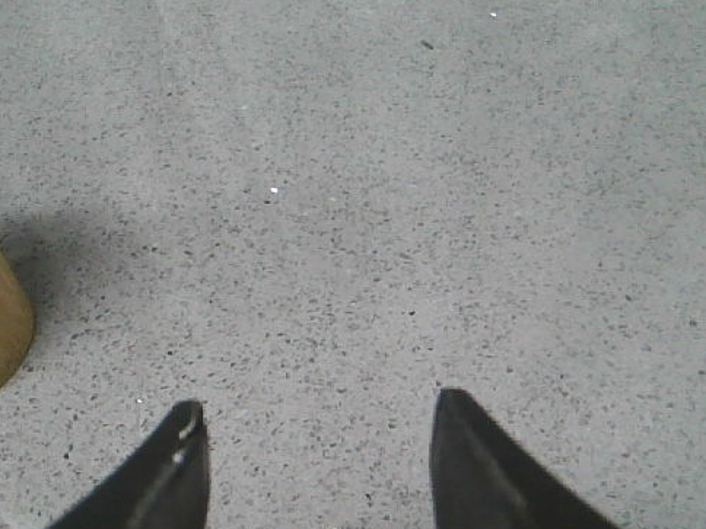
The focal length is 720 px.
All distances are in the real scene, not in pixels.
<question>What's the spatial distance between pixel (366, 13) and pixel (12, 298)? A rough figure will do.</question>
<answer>Roughly 296 mm in a straight line.</answer>
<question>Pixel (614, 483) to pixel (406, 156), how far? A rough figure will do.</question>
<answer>Roughly 191 mm.</answer>
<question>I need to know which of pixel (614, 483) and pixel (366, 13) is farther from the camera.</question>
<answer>The more distant is pixel (366, 13).</answer>
